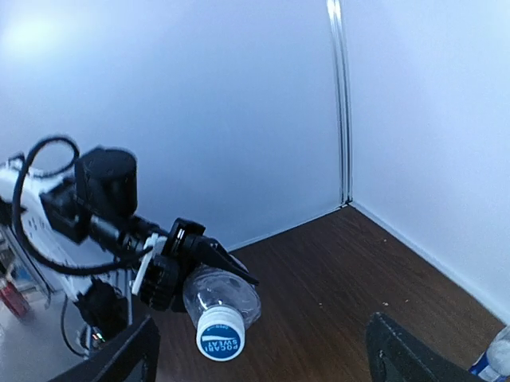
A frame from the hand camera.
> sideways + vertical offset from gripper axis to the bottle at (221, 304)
left by 2.7 cm and down by 5.4 cm
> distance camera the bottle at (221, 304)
17.3 cm
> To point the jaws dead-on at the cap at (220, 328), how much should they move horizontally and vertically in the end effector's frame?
left by 2.5 cm and down by 4.6 cm
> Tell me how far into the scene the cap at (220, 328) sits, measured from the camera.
14.4 cm
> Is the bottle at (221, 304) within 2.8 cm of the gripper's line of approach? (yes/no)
no
